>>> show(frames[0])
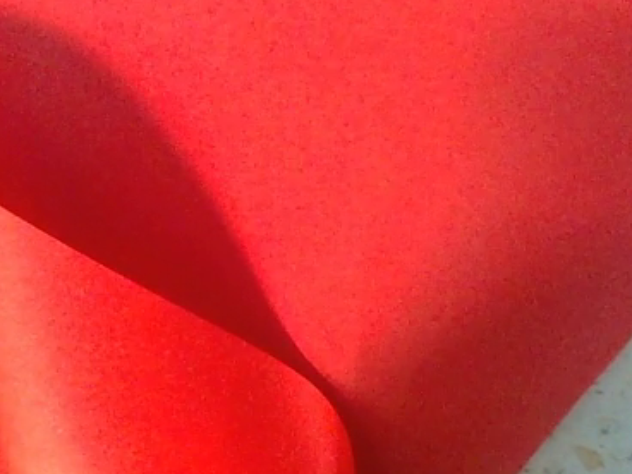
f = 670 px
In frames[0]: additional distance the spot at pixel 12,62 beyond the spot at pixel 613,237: 2.0 cm
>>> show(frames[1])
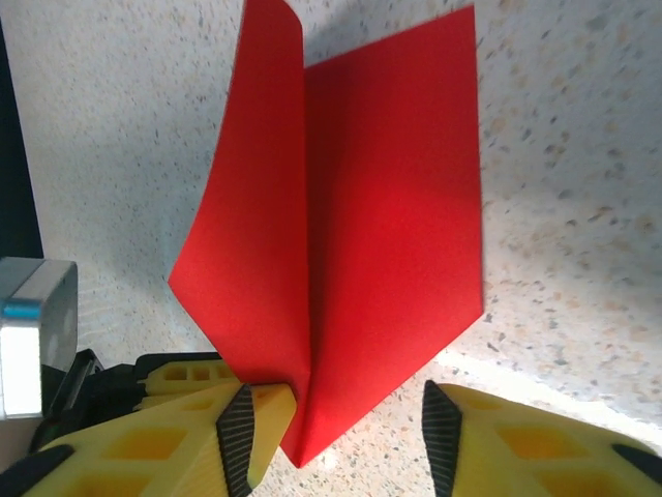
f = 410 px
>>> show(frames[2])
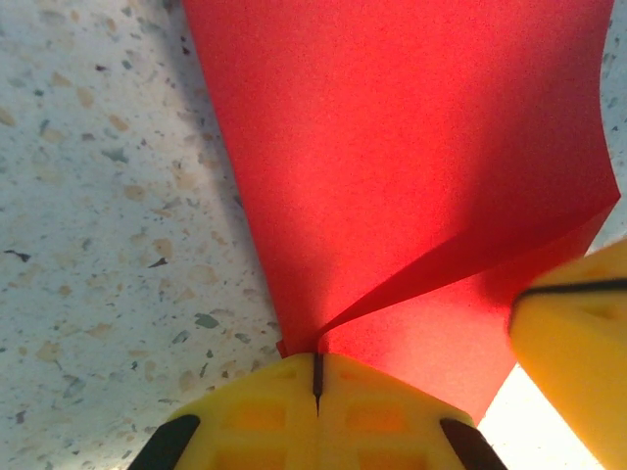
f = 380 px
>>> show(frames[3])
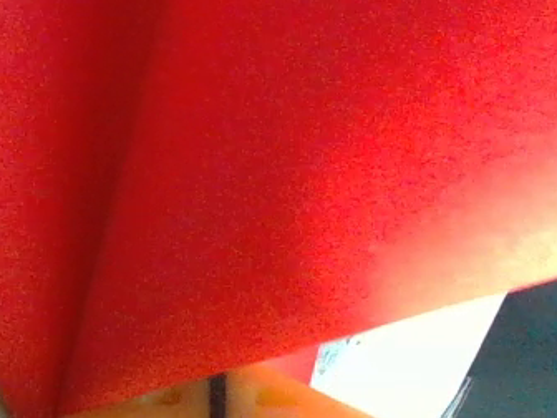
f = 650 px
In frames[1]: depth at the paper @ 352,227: 16.2 cm
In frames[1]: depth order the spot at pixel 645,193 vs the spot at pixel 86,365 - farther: the spot at pixel 86,365
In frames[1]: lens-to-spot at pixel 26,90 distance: 48.3 cm
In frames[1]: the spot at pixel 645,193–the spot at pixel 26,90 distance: 61.6 cm
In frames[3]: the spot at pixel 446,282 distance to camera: 6.4 cm
